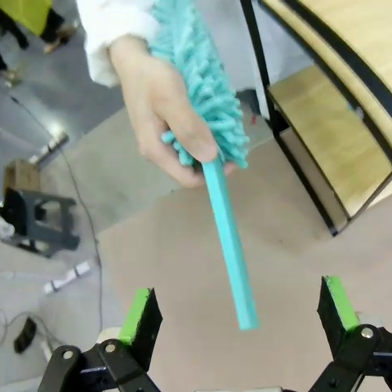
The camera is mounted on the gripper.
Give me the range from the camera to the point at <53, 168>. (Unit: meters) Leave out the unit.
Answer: 2.010
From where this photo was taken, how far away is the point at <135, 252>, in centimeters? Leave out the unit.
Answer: 55.0
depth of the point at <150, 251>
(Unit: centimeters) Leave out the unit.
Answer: 53.9
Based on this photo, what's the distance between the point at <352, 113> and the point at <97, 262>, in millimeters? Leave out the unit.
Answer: 1560
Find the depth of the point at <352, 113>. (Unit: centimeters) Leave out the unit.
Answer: 31.7
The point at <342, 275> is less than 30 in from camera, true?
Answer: yes
